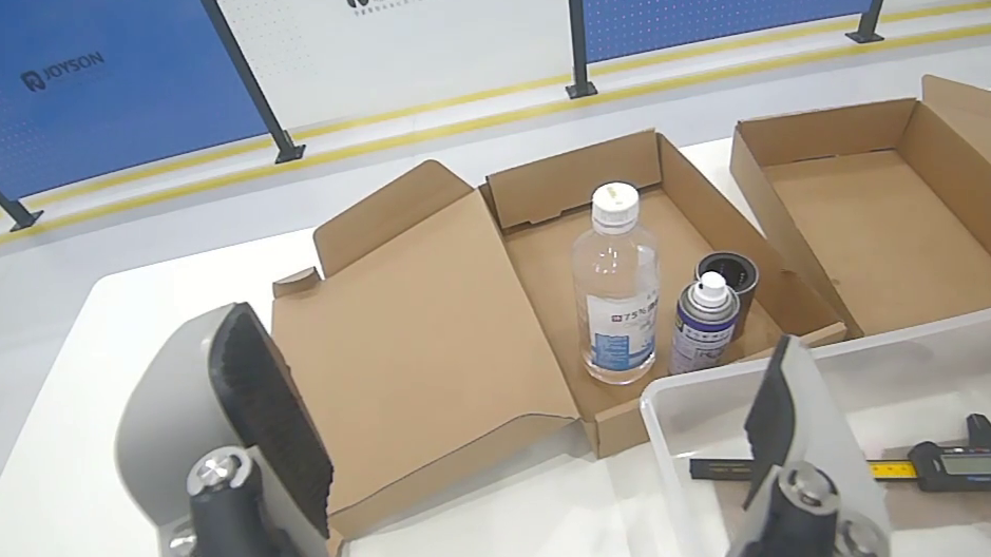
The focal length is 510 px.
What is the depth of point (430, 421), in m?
0.406
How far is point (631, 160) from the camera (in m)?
0.580
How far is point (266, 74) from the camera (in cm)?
224.3
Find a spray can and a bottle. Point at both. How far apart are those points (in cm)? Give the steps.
Spray can: at (704, 325), depth ~ 36.8 cm
Bottle: at (615, 264), depth ~ 35.1 cm
Offset in the image plane ~ 8.0 cm
Depth offset = 36.8 - 35.1 = 1.7 cm
Total distance = sqrt(offset in the image plane**2 + depth offset**2) = sqrt(8.0**2 + 1.7**2) = 8.2 cm
